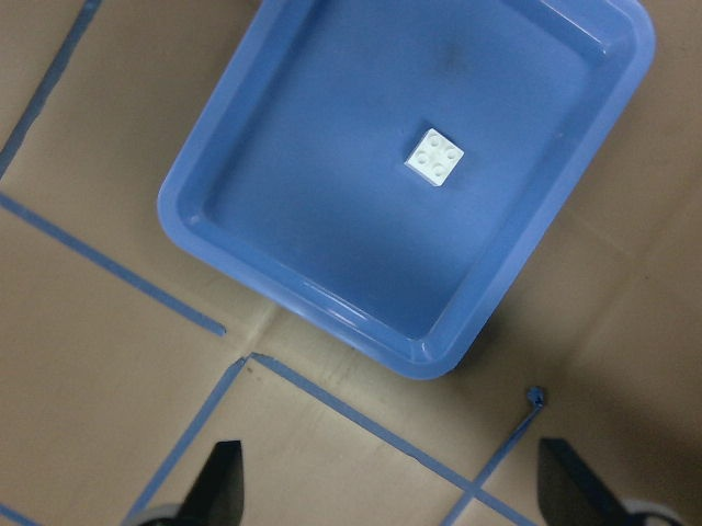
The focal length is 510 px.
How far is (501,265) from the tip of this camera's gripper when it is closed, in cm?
28.0

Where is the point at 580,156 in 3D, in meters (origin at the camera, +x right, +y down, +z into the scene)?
(0.174, -0.082, 0.393)

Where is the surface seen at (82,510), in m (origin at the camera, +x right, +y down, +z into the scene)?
(-0.255, 0.232, 0.471)

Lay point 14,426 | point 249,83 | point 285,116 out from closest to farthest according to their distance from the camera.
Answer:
point 249,83
point 285,116
point 14,426

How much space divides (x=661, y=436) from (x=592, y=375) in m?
0.09

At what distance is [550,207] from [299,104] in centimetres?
21.8

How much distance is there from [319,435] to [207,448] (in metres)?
0.10

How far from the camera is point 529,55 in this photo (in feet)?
1.39

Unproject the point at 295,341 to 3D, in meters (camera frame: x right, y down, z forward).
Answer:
(-0.054, 0.071, 0.455)

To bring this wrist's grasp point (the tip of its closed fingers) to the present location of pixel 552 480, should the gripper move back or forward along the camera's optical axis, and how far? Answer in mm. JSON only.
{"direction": "back", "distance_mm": 24}

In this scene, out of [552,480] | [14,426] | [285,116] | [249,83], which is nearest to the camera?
[552,480]

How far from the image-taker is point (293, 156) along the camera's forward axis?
1.409ft

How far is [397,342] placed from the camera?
1.424 feet

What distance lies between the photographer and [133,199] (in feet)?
1.42

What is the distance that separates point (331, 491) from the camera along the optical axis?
0.48m

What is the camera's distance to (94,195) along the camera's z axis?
0.43m

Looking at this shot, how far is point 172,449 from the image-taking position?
464mm

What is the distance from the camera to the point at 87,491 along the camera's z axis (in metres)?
0.47

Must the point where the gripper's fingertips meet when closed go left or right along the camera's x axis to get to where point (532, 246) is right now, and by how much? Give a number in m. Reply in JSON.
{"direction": "right", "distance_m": 0.126}

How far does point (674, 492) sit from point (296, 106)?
1.657 ft

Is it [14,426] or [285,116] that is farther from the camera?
[14,426]

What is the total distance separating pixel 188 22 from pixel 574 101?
0.33m

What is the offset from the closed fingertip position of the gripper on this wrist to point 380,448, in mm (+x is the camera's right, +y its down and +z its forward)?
(11, 115, 311)

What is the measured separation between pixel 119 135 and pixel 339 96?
0.19 m

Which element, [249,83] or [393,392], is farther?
[393,392]

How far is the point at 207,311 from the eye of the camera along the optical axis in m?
0.45
